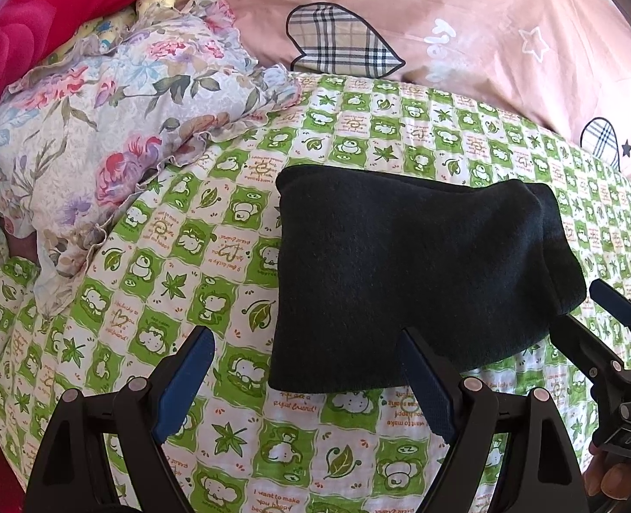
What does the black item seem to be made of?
Soft, thick fabric

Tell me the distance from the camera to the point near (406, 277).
Approx. 0.162 m.

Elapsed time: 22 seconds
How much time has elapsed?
22 seconds have elapsed.

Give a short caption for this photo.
Robot grippers reach toward a dark folded cloth on a patterned bed.

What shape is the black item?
It is roughly rectangular, with slightly rounded corners.

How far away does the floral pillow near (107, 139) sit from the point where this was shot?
Approx. 0.205 m.

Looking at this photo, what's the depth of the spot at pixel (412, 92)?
Approx. 0.320 m.

